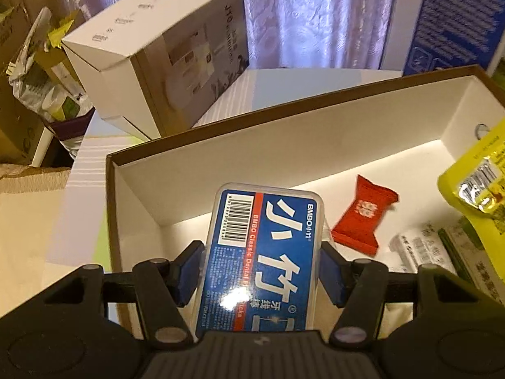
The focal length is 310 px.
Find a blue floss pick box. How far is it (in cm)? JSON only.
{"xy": [264, 253], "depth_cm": 13.3}
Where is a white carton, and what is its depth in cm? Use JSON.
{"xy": [162, 51], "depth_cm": 25.9}
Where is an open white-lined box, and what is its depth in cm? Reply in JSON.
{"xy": [290, 129], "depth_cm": 22.7}
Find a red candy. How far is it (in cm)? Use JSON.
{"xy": [364, 221], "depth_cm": 25.8}
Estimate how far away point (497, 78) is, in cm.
35.6
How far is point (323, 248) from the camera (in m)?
0.133
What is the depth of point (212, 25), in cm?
30.7
